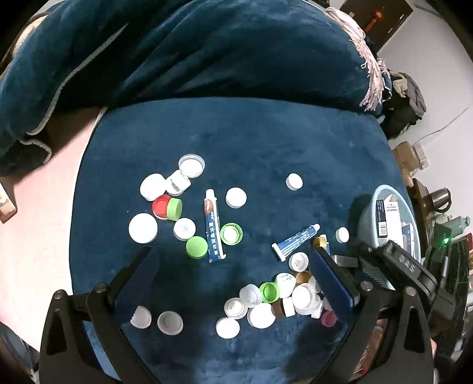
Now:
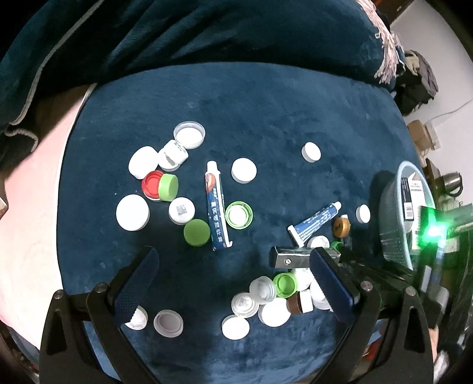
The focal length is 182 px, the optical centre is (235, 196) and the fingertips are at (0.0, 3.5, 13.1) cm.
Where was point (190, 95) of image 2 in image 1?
[192, 128]
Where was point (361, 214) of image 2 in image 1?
[340, 235]
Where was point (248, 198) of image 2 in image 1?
[239, 220]
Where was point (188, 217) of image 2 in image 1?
[190, 235]
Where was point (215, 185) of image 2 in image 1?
[212, 209]
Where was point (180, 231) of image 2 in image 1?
[182, 245]
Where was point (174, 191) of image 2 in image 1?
[179, 213]
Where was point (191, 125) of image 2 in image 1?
[193, 157]
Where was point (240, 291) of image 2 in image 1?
[231, 296]
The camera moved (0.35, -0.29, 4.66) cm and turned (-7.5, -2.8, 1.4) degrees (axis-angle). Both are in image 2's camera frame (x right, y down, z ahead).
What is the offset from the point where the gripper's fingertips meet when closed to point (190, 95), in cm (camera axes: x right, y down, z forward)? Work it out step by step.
Match in image 1: (192, 128)
Lens distortion: too large to triangulate
Depth ≈ 25.1 cm
Right of the camera ≈ -7.2 cm
Down from the camera ≈ -16.2 cm
From the fingertips = (right, down, depth) - fingertips = (-7.2, -16.2, 25.1) - (0.0, 3.5, 13.1) = (-7.2, -19.7, 12.0) cm
Is that point where the fingertips would close? no
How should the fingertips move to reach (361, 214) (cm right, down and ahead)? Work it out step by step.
Match in image 1: (340, 235)
Lens distortion: too large to triangulate
Depth ≈ 24.5 cm
Right of the camera ≈ 20.6 cm
Down from the camera ≈ 2.9 cm
From the fingertips = (right, down, depth) - fingertips = (20.6, 2.9, 24.5) - (0.0, 3.5, 13.1) = (20.6, -0.6, 11.4) cm
Is that point where the fingertips would close? no
